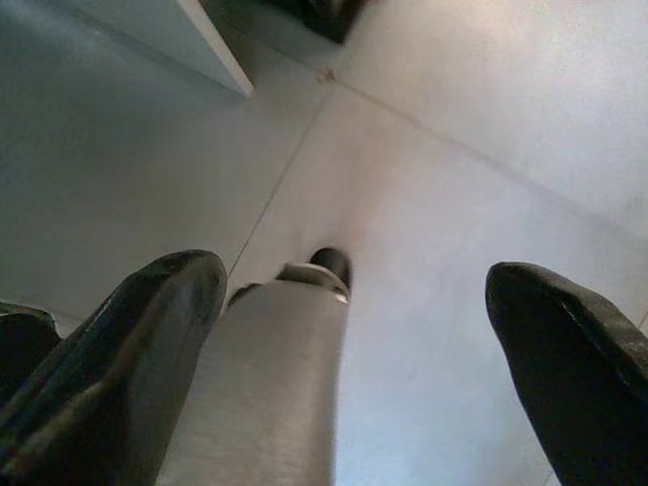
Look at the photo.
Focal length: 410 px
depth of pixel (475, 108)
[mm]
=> It's about 609 millimetres away.
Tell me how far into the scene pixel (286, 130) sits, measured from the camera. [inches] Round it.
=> The camera is 25 inches from pixel (286, 130).
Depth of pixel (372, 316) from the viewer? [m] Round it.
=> Looks like 0.62 metres.
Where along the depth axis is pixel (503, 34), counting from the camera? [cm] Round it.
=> It's about 61 centimetres away.
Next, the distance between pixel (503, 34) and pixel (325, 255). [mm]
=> About 421 millimetres.
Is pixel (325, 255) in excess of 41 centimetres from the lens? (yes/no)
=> Yes
